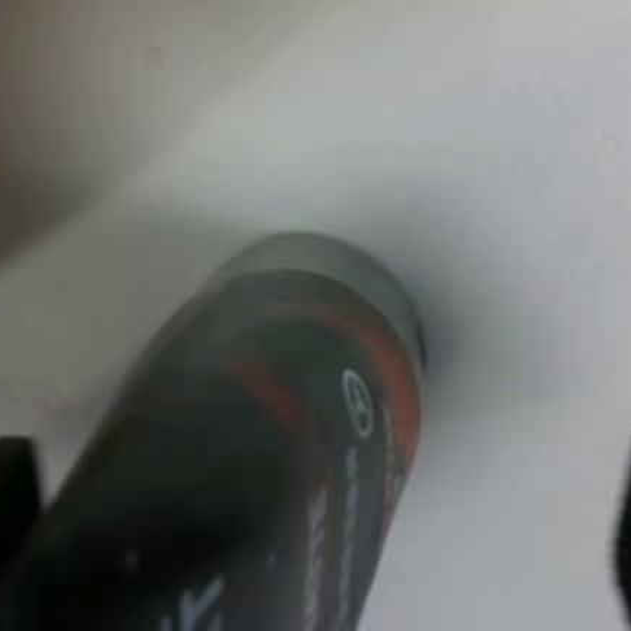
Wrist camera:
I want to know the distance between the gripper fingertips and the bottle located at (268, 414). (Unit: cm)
about 3.4 centimetres
